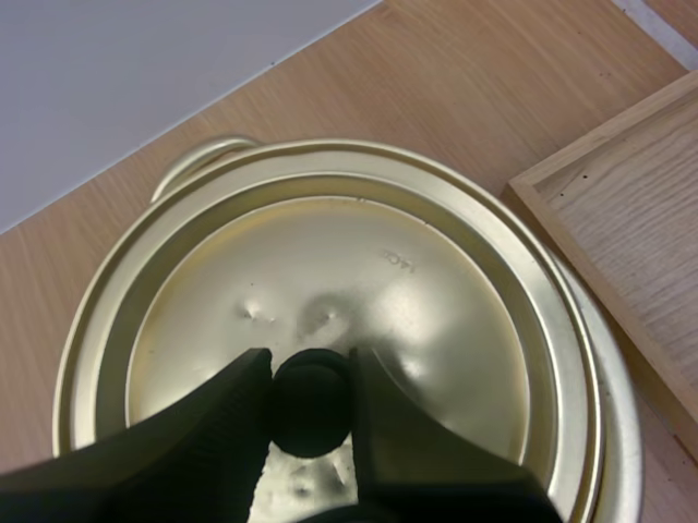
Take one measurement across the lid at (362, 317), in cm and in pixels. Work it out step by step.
True span ≈ 16.2 cm
Endpoints: (93, 282), (589, 347)
Span in pixels = √((589 − 93)² + (347 − 282)²) = 500 px
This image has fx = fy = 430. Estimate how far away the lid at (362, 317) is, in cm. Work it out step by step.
Distance = focal length × true span / span in pixels = 430 × 16.2 / 500 = 13.9 cm
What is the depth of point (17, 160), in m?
0.268
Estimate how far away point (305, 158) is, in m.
0.142
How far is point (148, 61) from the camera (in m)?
0.274
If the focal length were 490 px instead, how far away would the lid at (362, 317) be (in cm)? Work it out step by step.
Distance = focal length × true span / span in pixels = 490 × 16.2 / 500 = 15.9 cm
